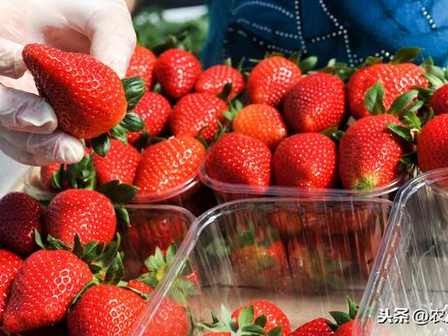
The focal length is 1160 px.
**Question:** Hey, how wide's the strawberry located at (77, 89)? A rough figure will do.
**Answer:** roughly 35 millimeters

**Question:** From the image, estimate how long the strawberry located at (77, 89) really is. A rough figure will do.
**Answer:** roughly 58 millimeters

